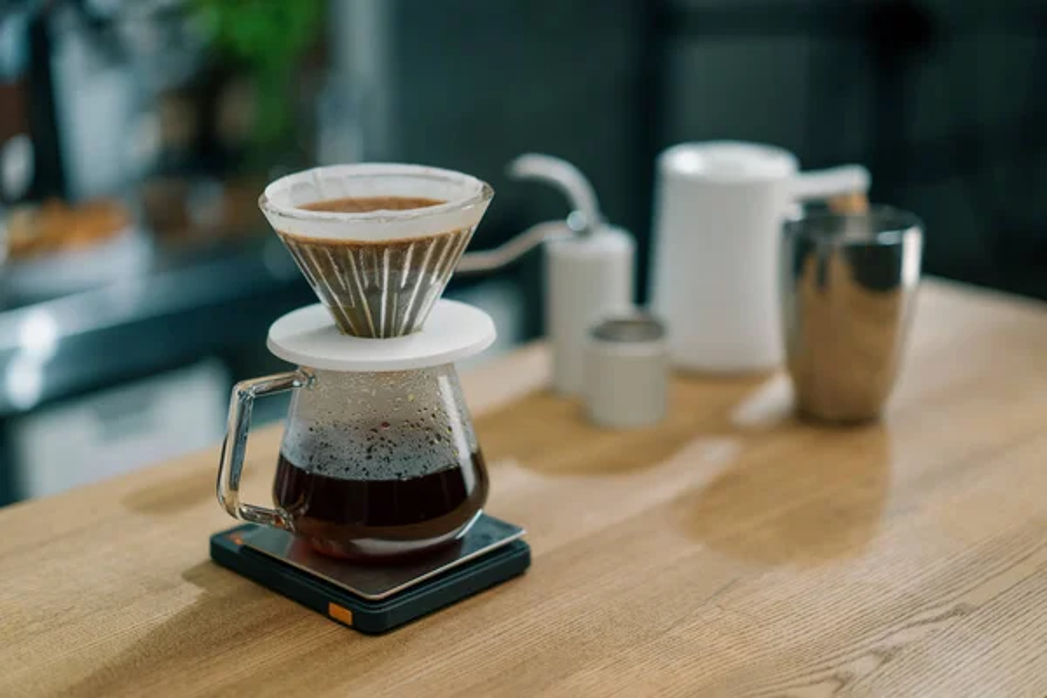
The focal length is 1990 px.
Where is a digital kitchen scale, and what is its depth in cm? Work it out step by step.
Location: (372, 581)
Endpoints: (212, 557), (522, 571)
Span in pixels = sqrt((522 - 212)**2 + (571 - 557)**2) = 310 px
Real span ~ 15.7 cm
Distance = focal length * real span / span in pixels = 1990 * 15.7 / 310 = 100.8 cm
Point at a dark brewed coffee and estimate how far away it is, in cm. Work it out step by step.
Location: (381, 508)
Endpoints: (276, 505), (485, 499)
Span in pixels = sqrt((485 - 276)**2 + (505 - 499)**2) = 209 px
Real span ~ 10.4 cm
Distance = focal length * real span / span in pixels = 1990 * 10.4 / 209 = 99.0 cm
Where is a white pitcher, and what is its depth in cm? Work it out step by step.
Location: (728, 248)
Endpoints: (700, 369), (752, 143)
Span in pixels = sqrt((752 - 700)**2 + (369 - 143)**2) = 232 px
Real span ~ 15.8 cm
Distance = focal length * real span / span in pixels = 1990 * 15.8 / 232 = 135.5 cm
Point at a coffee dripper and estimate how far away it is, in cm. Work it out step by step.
Location: (372, 367)
Endpoints: (358, 559), (386, 164)
Span in pixels = sqrt((386 - 358)**2 + (559 - 164)**2) = 396 px
Real span ~ 19.5 cm
Distance = focal length * real span / span in pixels = 1990 * 19.5 / 396 = 98.0 cm
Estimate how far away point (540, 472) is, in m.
1.176
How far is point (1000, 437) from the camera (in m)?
1.234
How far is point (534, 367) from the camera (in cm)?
138.0
